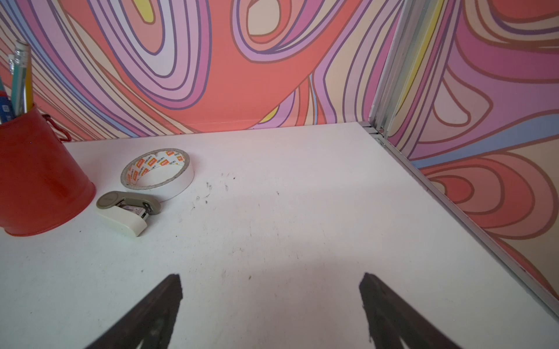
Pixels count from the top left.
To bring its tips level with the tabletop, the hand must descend 3.7 in.
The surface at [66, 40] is 6.1 in above the tabletop.
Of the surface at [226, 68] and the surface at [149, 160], the surface at [149, 160] is lower.
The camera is 7.5 in above the tabletop.
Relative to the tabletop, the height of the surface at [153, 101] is 2.1 in.
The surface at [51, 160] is 2.7 in above the tabletop.
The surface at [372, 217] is 0.0 in above the tabletop.
